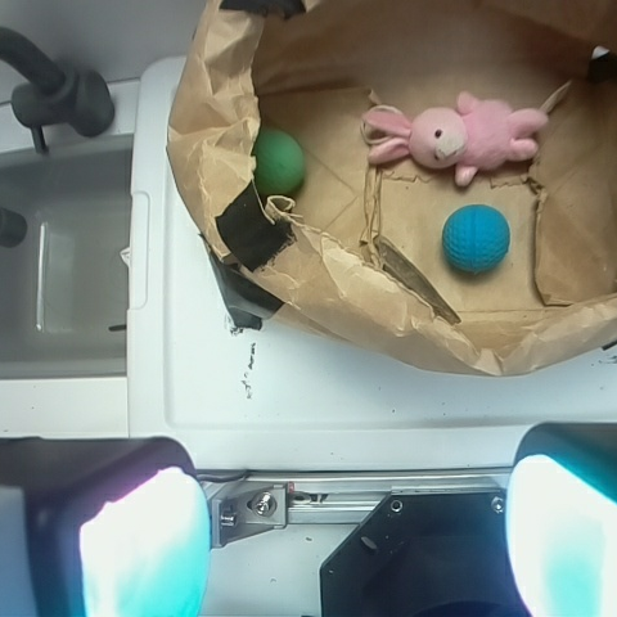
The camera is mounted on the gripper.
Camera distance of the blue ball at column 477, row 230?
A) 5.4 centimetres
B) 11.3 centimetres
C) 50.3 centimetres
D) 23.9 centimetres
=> D
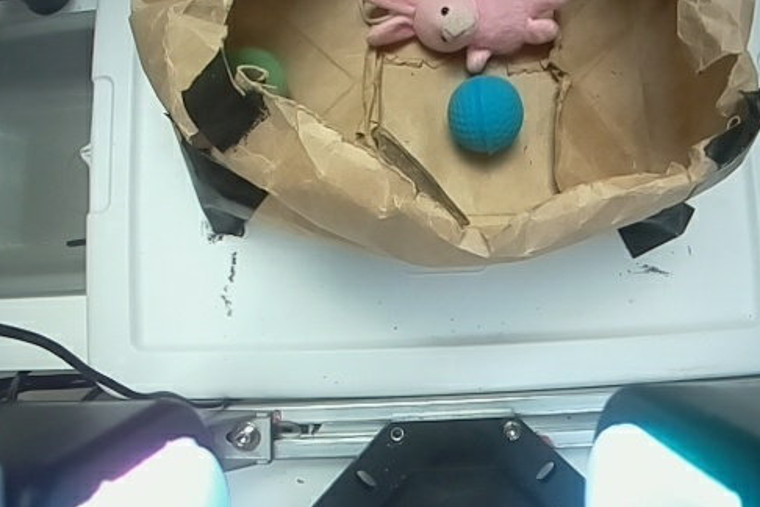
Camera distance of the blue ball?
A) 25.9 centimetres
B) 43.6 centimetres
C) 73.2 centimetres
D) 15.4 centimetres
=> A
